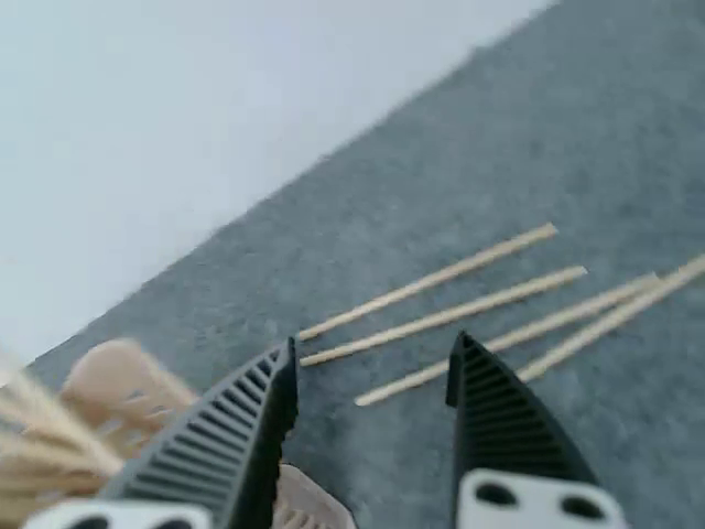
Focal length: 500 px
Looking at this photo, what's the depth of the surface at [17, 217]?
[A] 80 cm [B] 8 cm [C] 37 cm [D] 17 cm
[C]

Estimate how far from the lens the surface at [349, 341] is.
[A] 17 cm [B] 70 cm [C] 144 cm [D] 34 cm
[D]

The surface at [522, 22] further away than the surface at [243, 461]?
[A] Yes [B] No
[A]

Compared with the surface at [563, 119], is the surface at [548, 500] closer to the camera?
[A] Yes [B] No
[A]

